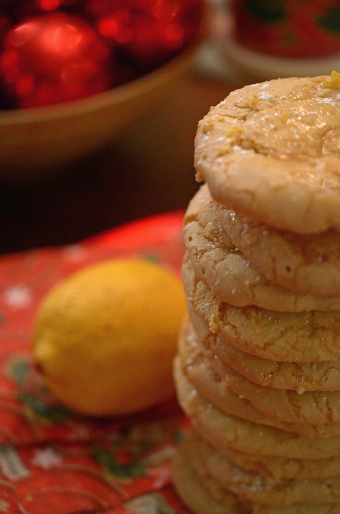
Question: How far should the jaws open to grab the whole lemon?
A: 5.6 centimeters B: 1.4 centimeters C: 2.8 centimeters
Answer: A: 5.6 centimeters

